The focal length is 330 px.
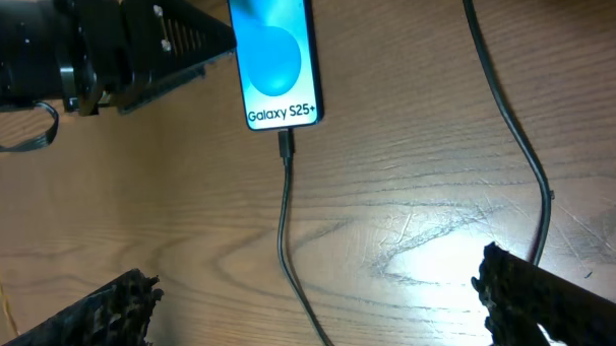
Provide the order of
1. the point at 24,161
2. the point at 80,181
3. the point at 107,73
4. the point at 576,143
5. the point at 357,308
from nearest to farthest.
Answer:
the point at 107,73
the point at 576,143
the point at 357,308
the point at 80,181
the point at 24,161

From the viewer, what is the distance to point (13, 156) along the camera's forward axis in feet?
1.822

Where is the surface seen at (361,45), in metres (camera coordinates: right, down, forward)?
(0.039, -0.094, 0.240)

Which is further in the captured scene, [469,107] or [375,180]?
[375,180]

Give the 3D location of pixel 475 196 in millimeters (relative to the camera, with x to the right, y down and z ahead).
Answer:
(114, 16, 227)

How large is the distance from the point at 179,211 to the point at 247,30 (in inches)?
8.60

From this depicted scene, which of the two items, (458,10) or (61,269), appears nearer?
(458,10)

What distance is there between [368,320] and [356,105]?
0.185m

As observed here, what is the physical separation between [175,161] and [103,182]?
0.155 meters

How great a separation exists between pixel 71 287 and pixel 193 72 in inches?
21.30

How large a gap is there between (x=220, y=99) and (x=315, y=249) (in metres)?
0.167

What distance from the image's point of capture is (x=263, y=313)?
0.349 metres

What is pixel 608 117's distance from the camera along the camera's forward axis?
0.185 metres

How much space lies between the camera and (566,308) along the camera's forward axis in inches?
2.53

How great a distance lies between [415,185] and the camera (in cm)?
24.5

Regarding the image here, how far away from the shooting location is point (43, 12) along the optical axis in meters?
0.177

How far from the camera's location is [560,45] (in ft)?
0.616

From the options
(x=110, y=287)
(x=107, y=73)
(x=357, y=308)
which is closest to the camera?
(x=110, y=287)

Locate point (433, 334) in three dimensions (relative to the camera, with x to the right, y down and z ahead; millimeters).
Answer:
(100, 128, 264)

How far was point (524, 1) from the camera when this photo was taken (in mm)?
191

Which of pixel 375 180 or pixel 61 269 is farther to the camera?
pixel 61 269

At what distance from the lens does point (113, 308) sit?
7.8 cm

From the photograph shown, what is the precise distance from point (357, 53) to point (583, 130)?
0.148 meters
